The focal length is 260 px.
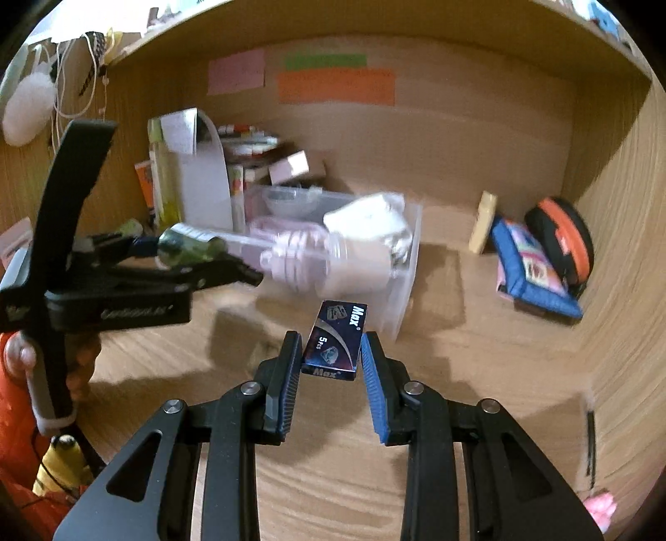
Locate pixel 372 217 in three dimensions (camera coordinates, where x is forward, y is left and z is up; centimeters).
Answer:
(30.0, -5.2, 7.0)

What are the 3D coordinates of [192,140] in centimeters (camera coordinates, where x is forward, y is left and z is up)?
(28.6, 19.2, 19.0)

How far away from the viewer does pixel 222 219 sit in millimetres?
412

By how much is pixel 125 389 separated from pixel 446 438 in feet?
0.818

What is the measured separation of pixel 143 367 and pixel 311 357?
0.187 meters

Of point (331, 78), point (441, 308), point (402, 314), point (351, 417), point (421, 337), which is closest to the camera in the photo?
point (351, 417)

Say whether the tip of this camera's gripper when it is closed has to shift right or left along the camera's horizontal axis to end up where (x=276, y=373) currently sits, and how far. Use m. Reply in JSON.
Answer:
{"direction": "left", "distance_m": 0.019}

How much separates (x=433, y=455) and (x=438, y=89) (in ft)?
1.436

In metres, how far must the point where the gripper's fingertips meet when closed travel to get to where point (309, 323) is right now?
0.121

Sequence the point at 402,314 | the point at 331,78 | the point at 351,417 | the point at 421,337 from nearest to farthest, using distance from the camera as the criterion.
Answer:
the point at 351,417 < the point at 402,314 < the point at 421,337 < the point at 331,78

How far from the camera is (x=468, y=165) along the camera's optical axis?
1.130 feet

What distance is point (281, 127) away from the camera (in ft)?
1.354

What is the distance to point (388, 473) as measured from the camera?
13.1 cm

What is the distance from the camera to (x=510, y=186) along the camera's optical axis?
330 mm

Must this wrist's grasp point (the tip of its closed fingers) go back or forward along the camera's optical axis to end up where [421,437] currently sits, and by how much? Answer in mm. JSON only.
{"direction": "back", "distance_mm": 76}

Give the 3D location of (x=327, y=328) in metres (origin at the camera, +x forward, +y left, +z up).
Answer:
(0.131, 0.001, -0.027)

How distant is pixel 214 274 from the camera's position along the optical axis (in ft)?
0.551

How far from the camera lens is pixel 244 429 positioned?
57 millimetres

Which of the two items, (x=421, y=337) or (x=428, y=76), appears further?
(x=428, y=76)

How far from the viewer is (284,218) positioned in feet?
1.313

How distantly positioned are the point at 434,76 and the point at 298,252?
1.151ft

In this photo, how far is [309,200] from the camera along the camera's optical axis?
0.360 metres

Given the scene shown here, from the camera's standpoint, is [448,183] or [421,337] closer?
[421,337]

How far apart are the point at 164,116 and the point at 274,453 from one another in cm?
48.7

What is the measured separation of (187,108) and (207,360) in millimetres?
558

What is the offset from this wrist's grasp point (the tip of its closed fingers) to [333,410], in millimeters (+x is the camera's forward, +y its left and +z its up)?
(44, -2, -64)

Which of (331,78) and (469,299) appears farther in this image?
(331,78)
